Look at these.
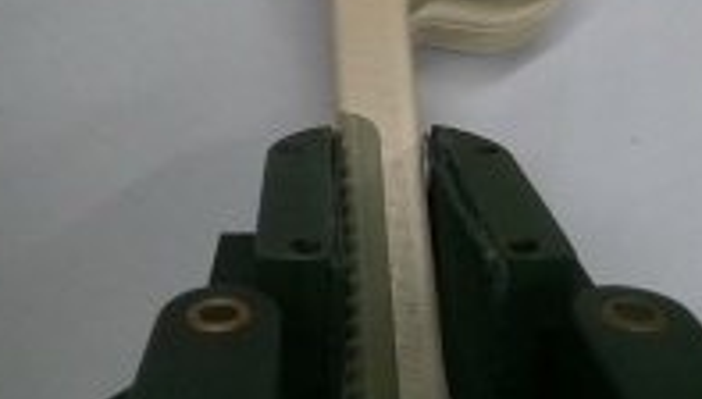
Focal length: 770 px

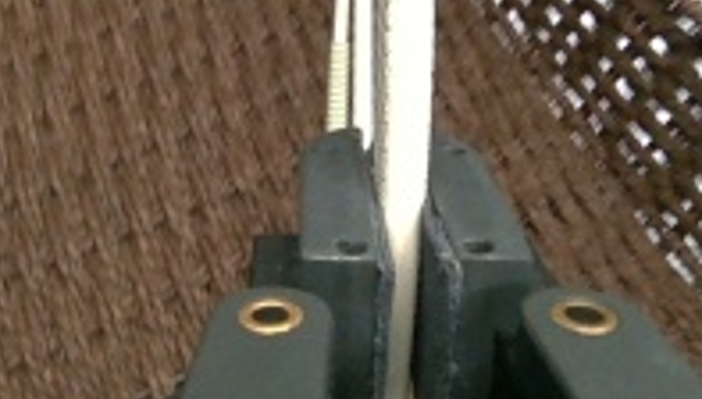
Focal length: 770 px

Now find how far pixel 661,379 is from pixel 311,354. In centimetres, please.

3 cm

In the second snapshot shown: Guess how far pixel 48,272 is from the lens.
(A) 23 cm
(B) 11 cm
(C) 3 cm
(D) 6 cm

A

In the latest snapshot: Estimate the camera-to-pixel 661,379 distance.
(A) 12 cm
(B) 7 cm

B

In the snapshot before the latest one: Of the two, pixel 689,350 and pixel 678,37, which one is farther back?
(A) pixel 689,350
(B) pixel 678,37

B

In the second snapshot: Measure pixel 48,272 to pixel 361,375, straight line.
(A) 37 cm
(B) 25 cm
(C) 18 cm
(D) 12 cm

C

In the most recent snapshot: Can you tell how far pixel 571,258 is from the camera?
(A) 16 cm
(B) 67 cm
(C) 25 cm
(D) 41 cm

C

